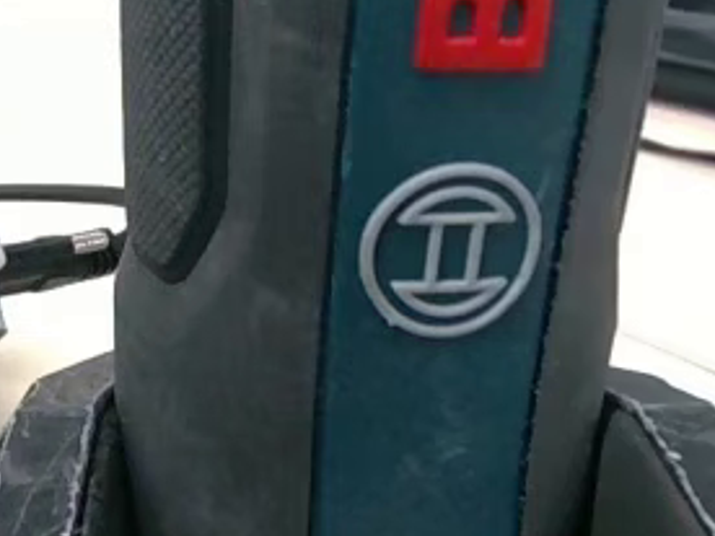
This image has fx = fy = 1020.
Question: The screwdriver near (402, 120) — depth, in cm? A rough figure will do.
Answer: About 6 cm.

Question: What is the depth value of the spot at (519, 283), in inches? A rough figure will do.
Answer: About 3 in.

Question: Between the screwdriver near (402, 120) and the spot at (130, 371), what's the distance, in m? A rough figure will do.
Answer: About 0.03 m.

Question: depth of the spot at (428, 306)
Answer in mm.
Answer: About 65 mm.

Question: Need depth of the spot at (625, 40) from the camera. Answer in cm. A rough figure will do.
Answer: About 6 cm.

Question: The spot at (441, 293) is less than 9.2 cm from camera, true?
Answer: Yes.

